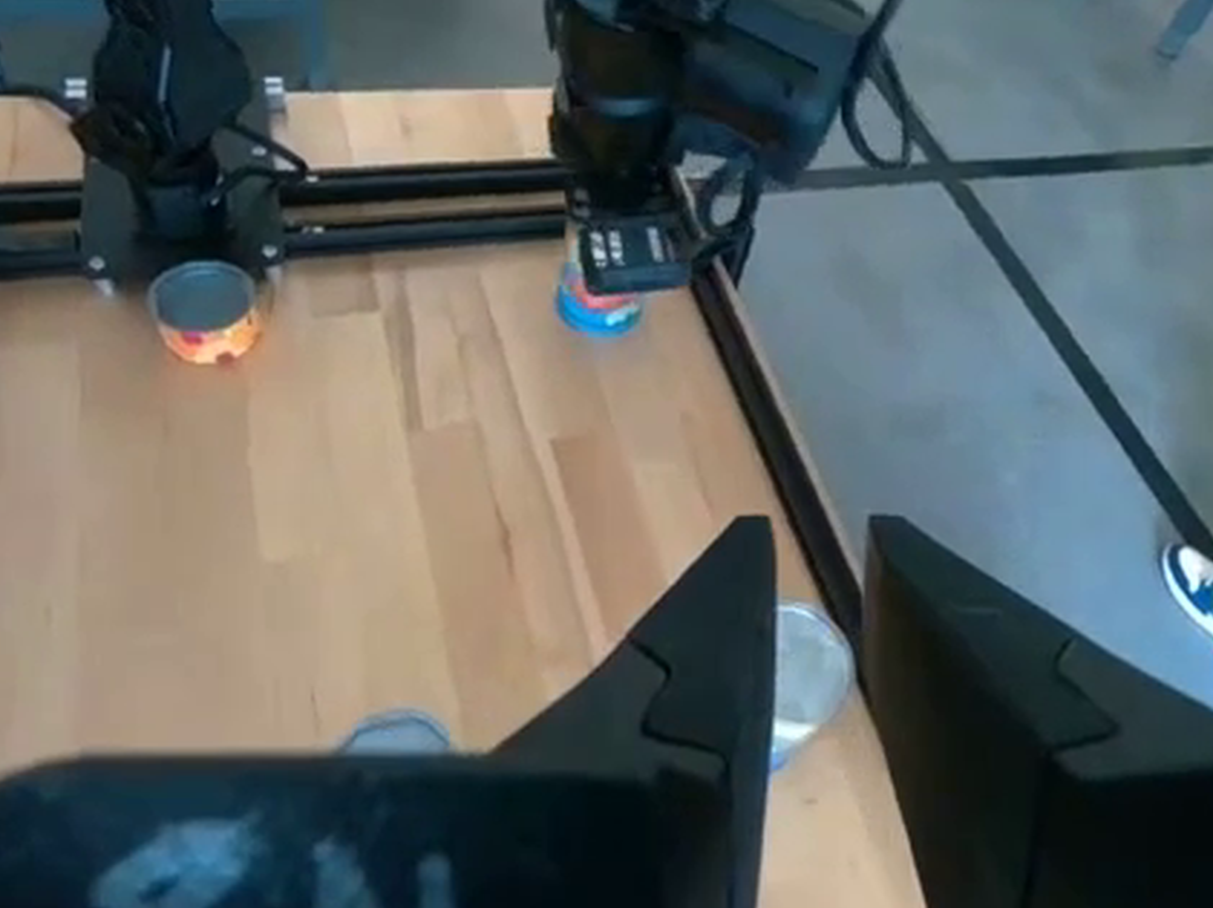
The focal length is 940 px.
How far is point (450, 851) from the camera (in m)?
0.03
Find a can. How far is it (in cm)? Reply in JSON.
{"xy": [203, 295], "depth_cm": 62.3}
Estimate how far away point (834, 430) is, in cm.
182.3
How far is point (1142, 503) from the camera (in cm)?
190.7
